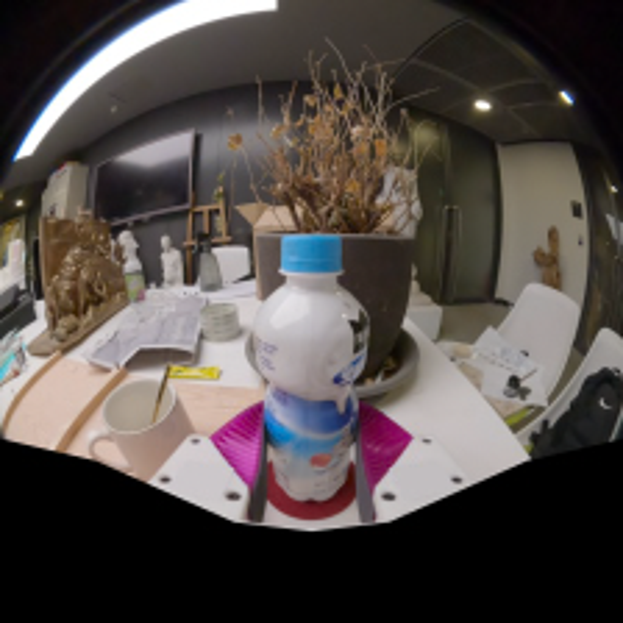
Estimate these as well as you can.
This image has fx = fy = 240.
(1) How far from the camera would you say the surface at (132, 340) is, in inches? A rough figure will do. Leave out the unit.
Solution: 17
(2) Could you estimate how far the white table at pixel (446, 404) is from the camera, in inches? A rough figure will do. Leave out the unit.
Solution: 11
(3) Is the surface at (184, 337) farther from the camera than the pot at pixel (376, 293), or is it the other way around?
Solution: surface at (184, 337)
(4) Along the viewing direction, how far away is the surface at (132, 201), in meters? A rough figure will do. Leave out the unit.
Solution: 1.89
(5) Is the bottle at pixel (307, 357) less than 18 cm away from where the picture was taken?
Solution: yes
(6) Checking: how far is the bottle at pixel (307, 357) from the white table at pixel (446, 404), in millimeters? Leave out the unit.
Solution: 280
